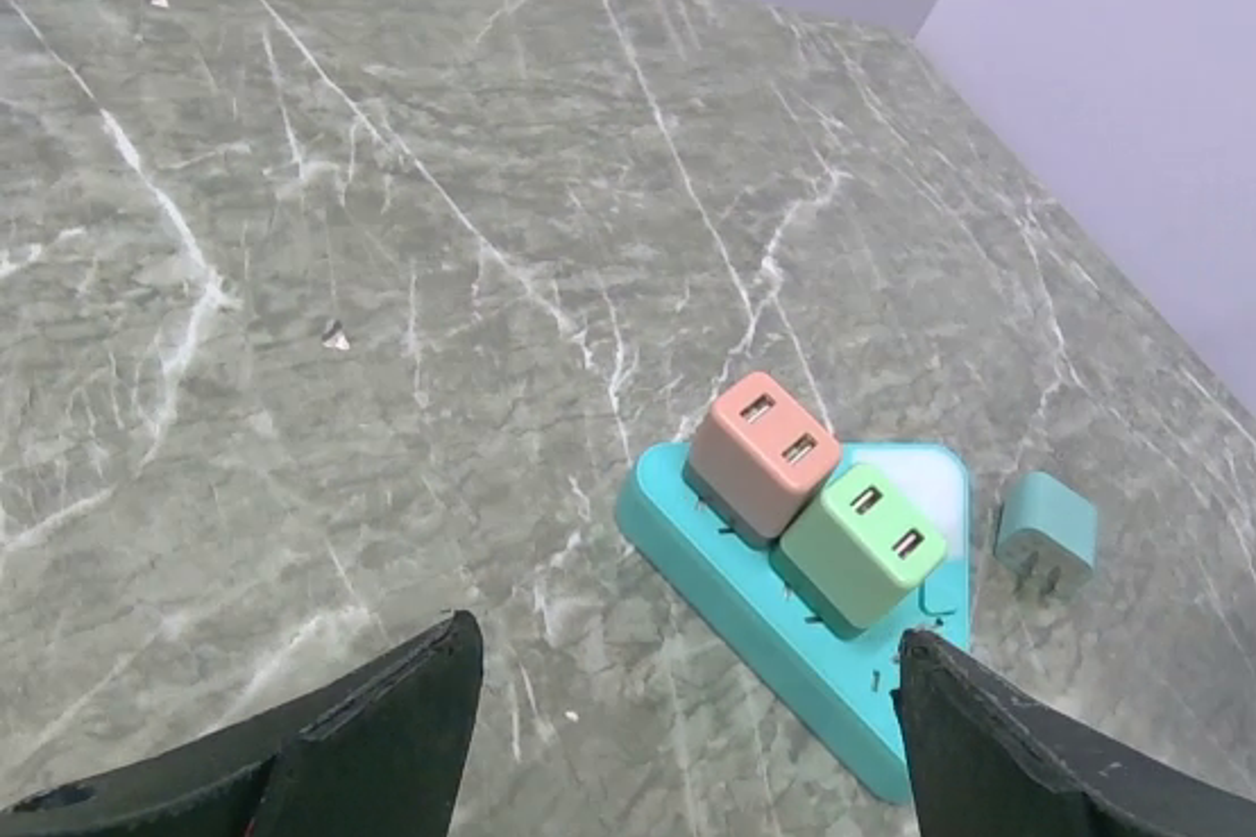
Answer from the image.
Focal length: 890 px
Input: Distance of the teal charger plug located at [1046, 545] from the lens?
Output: Approx. 40 centimetres.
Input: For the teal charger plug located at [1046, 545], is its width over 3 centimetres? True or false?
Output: True.
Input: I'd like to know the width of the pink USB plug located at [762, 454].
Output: Approx. 4 centimetres.
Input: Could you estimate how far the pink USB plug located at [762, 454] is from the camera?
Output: Approx. 26 centimetres.
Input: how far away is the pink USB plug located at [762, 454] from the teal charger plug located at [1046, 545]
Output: Approx. 19 centimetres.
